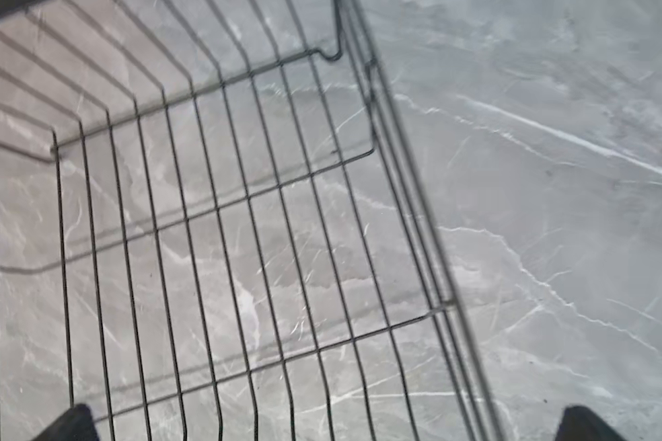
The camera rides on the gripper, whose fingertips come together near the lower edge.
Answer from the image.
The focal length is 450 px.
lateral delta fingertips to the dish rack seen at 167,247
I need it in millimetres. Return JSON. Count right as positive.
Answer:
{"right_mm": -134}
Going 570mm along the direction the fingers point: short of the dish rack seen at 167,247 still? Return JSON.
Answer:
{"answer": false}
